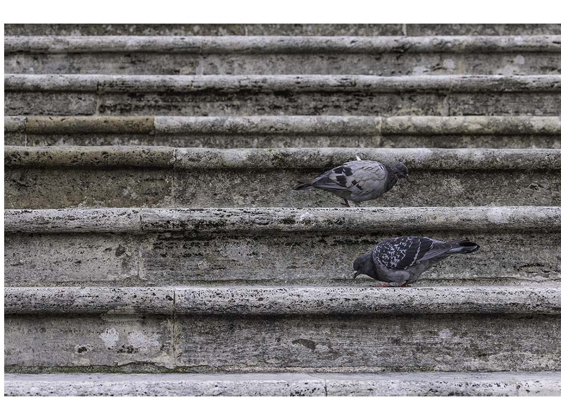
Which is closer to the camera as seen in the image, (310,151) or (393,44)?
(310,151)

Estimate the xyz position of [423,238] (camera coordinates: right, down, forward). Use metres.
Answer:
(0.71, 0.14, 3.26)

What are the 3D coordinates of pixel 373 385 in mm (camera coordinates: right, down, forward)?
(411, 772, 2904)

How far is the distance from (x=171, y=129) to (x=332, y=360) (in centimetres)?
216

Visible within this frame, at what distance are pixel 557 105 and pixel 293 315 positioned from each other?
9.76ft

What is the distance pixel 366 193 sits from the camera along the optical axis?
147 inches

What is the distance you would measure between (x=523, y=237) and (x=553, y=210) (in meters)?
0.21

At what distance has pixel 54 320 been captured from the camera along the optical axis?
3.21 metres

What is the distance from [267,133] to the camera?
460 cm

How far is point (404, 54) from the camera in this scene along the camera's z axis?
5.43m

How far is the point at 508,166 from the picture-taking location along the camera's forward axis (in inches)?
155

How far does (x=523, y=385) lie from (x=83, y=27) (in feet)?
15.1

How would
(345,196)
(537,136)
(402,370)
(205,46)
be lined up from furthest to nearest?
(205,46) → (537,136) → (345,196) → (402,370)

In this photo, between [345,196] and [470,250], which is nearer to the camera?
[470,250]

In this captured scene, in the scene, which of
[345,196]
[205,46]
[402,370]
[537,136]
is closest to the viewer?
[402,370]

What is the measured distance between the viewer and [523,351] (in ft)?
10.5

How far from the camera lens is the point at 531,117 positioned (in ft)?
15.0

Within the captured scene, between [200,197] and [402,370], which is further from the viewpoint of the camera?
[200,197]

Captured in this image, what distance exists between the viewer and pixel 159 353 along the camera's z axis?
319 centimetres

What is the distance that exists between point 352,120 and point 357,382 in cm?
219

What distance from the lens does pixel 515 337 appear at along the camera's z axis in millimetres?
3214

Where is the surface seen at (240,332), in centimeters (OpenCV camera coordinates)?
(-19, 59, 320)

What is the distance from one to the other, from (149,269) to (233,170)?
826 millimetres
